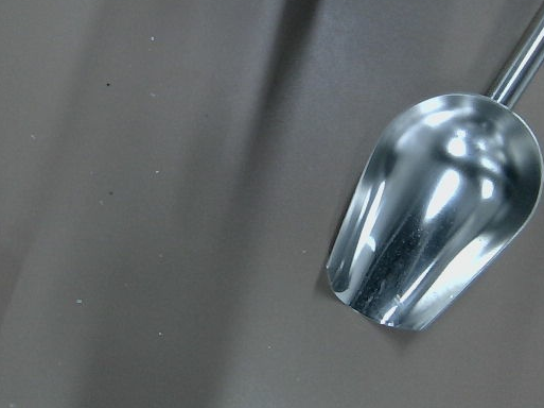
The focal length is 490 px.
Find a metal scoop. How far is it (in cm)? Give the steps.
Location: (449, 188)
Opposite edges: (428, 100), (537, 202)
Apparent span = √((537 - 428)² + (202 - 100)²) = 149 px
Physical span ≈ 8.7 cm
Depth = focal length · physical span / apparent span = 490 · 8.7 / 149 = 28.6 cm
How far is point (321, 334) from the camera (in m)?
0.312
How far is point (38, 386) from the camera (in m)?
0.307
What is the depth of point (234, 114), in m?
0.328
